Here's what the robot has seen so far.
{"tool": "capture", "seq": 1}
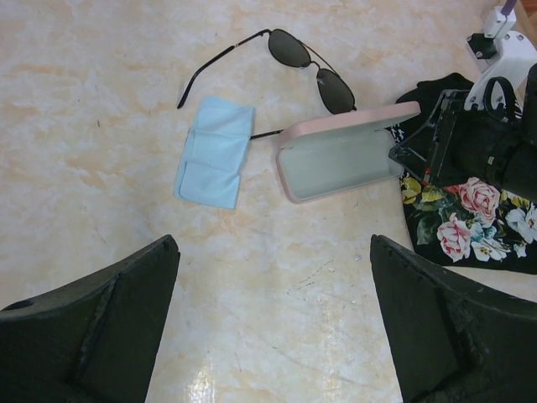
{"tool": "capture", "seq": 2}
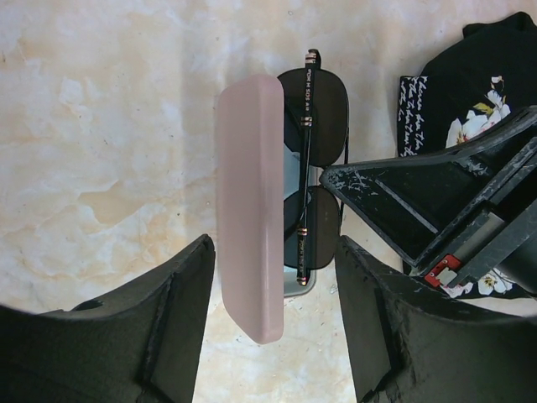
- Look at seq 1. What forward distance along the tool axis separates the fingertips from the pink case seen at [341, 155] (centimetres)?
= 23.7
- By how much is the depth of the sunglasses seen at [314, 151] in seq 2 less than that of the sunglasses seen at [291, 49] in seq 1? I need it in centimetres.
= 19.1
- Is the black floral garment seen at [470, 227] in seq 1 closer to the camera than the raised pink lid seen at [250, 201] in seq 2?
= Nope.
